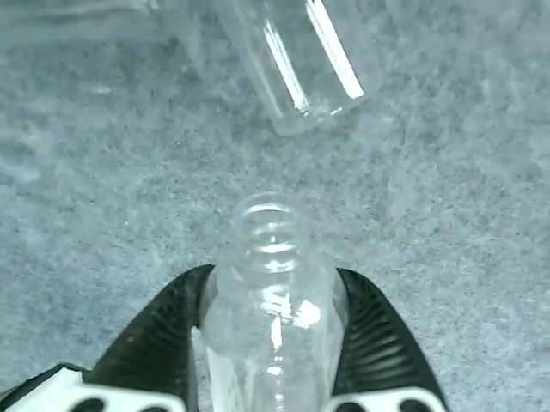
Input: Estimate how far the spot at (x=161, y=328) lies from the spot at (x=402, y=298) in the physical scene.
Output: 13.4 centimeters.
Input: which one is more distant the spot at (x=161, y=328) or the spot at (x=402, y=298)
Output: The spot at (x=402, y=298).
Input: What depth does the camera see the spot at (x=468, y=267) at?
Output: 18.7 centimeters.
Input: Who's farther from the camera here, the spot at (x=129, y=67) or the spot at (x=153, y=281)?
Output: The spot at (x=153, y=281).
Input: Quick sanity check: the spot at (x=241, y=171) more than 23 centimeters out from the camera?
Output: No.
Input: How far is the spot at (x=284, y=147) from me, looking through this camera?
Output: 16.5 centimeters.
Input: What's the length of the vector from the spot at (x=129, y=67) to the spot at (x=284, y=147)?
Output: 6.9 centimeters.
